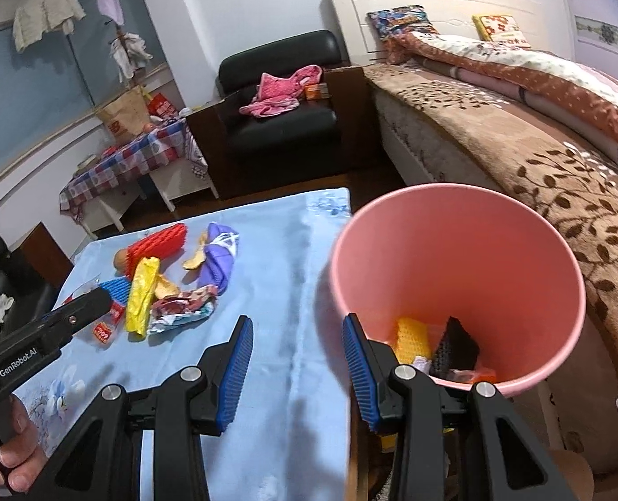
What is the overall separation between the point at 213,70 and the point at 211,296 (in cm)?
194.1

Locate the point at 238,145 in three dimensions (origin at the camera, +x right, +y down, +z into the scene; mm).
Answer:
(-349, -526, 1274)

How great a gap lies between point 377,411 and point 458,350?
1.049ft

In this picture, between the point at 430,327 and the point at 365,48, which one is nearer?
the point at 430,327

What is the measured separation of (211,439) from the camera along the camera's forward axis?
16.3cm

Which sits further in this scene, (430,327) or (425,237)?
(430,327)

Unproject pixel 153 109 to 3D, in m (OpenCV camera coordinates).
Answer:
(-1.159, -1.075, 1.632)

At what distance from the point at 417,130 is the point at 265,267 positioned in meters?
0.667

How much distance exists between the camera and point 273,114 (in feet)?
4.215

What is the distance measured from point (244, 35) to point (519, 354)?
6.893 ft

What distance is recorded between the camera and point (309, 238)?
28.8 centimetres

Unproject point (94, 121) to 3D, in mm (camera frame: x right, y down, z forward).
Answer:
(-1899, -1171, 1700)

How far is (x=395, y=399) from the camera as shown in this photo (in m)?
0.070

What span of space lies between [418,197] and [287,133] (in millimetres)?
1103

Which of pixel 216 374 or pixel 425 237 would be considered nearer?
pixel 216 374

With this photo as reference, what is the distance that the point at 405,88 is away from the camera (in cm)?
77.5

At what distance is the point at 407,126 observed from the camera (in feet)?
2.621

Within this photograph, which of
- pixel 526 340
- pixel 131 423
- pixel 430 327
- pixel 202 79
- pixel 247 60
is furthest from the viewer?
pixel 202 79

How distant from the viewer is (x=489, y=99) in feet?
1.680

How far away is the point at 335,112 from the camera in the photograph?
1.168 m

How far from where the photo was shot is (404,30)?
115.6 centimetres

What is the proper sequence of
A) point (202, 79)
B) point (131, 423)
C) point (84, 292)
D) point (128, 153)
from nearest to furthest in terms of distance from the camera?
point (131, 423) → point (84, 292) → point (128, 153) → point (202, 79)

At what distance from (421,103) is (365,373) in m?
0.744
